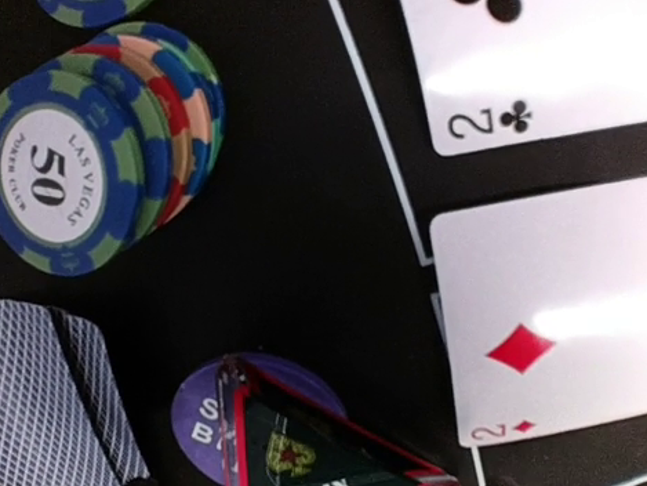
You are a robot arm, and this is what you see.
[INFO] the spot at (548, 214) depth value (inches): 3.3
[INFO] estimated depth of the spot at (404, 20) (inches): 3.1
[INFO] Euclidean the spot at (246, 481)–the spot at (338, 152) (inches): 3.3
[INFO] distance camera to the spot at (338, 152) (inches): 3.4
[INFO] the spot at (94, 84) camera depth (inches): 2.8
[INFO] front-most of the spot at (353, 120), the spot at (246, 481): spot at (353, 120)
